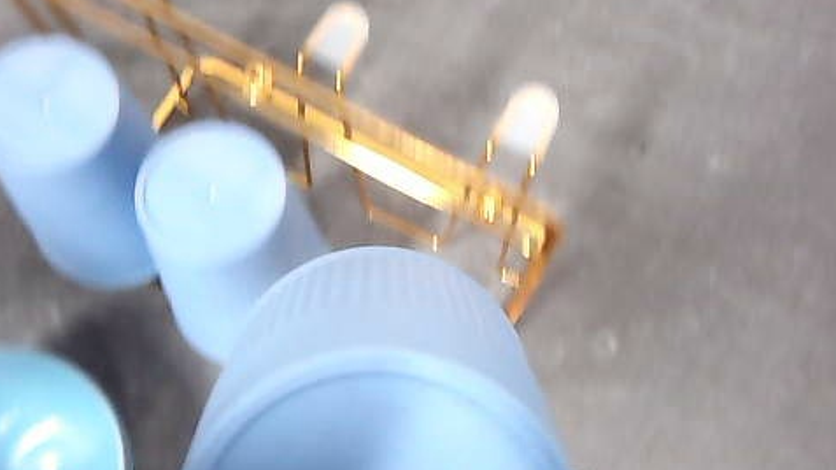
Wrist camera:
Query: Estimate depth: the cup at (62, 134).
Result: 11.7 inches
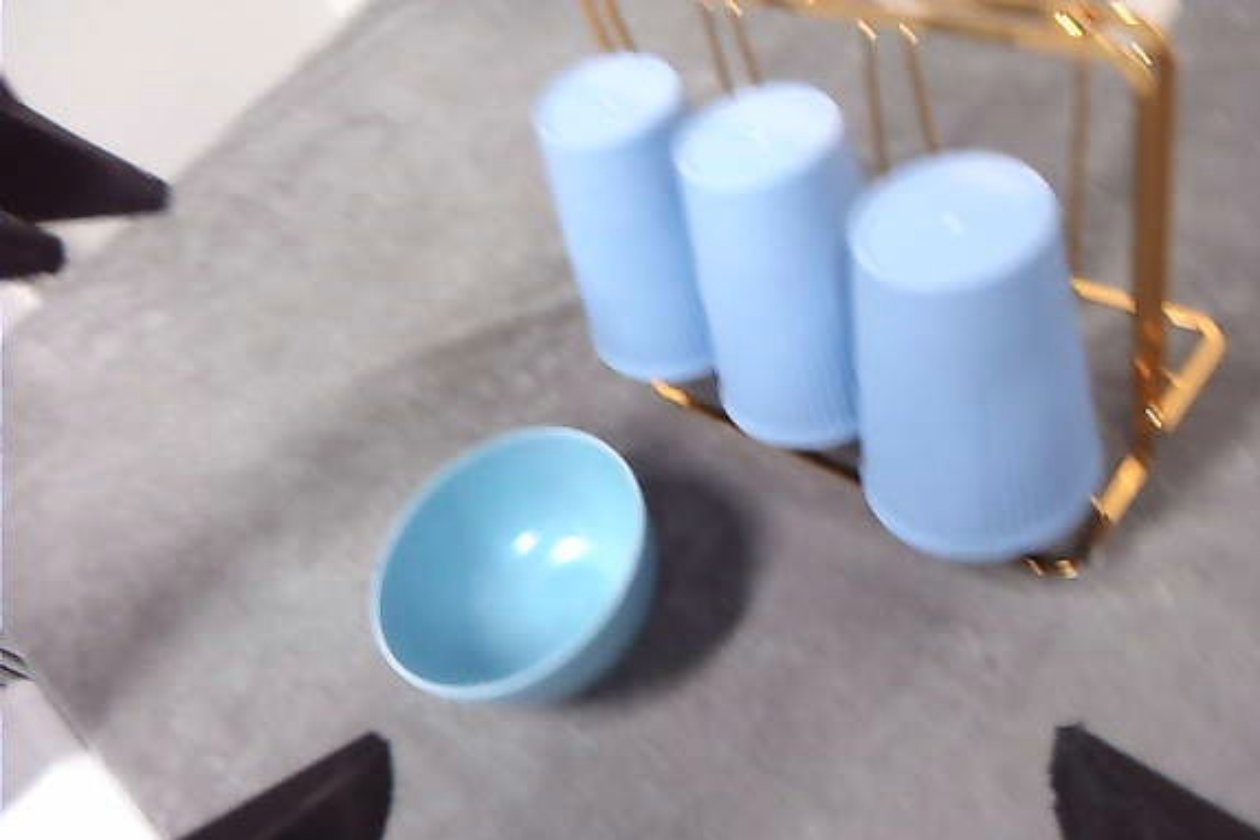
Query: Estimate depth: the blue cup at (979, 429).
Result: 11.5 inches
